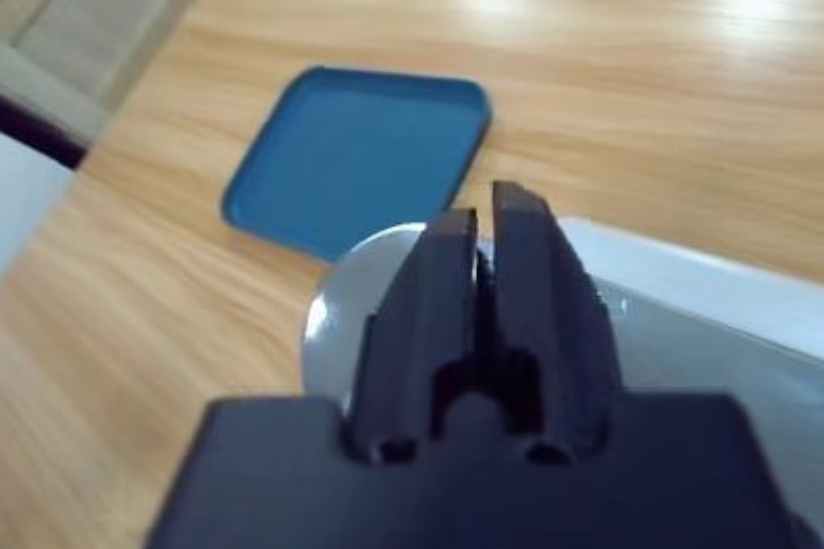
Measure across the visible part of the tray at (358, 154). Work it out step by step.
Real size ≈ 15.0 cm
Edges: (311, 253), (396, 74)
Size in the image = √((396 − 311)² + (253 − 74)²) = 198 px
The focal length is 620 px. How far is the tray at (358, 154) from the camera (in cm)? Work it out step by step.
Depth = focal length × real size / size in the image = 620 × 15.0 / 198 = 47.0 cm
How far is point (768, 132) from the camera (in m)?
0.320
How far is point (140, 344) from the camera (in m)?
0.507
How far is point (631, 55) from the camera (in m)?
0.379
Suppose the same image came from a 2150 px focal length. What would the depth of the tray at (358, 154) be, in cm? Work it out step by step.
Depth = focal length × real size / size in the image = 2150 × 15.0 / 198 = 162.9 cm
